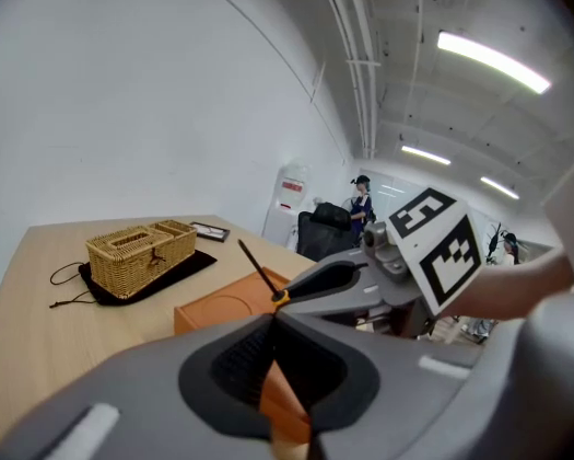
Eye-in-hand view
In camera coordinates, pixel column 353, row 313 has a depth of 4.9 inches.
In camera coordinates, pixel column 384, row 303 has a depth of 4.5 inches.
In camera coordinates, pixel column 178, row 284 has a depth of 13.2 inches.
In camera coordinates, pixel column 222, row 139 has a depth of 35.0 inches.
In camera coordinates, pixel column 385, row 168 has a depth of 168.5 inches.
